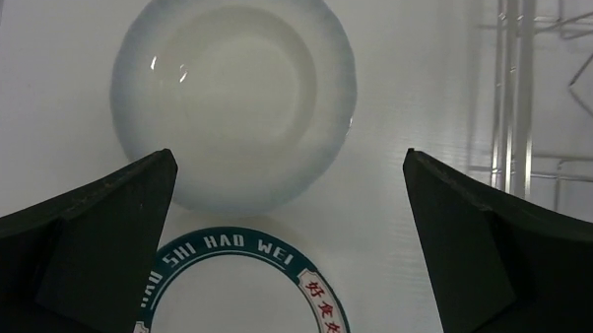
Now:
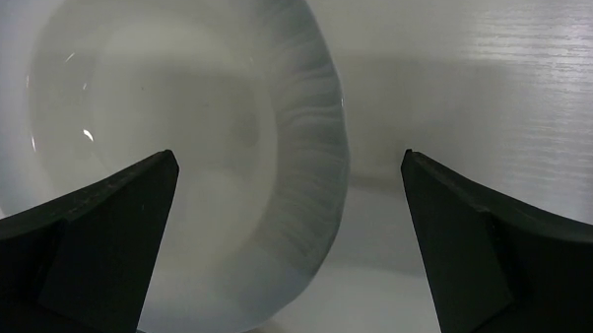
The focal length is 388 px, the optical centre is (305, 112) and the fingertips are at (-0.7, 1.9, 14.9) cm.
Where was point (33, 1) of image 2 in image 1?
[177, 16]
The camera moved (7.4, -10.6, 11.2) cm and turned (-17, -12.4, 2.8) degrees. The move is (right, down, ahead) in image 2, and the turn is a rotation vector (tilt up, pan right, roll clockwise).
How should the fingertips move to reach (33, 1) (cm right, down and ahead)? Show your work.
Same point in image 1: (177, 16)
Lens distortion: small
Corrected for the turn = (177, 16) rotated by (17, 12.4, -2.8) degrees = (248, -106)
Parallax in x = 248 − 33 = 215 px
Pixels from centre = 248 − 305 = -57 px
Depth = (focal length × move right − pixels from centre × move ahead) / parallax = (388 × 7.4 − (-57) × 11.2) / 215 = (2871.2 − (-638.4)) / 215 = 3509.6 / 215 = 16.3 cm
Right of the camera ≈ -11.6 cm
Down from the camera ≈ -4.7 cm
From the fingertips = (right, down, depth) − fingertips = (-11.6, -4.7, 16.3) − (-0.7, 1.9, 14.9) = (-10.9, -6.6, 1.4) cm
Between the fingers? no
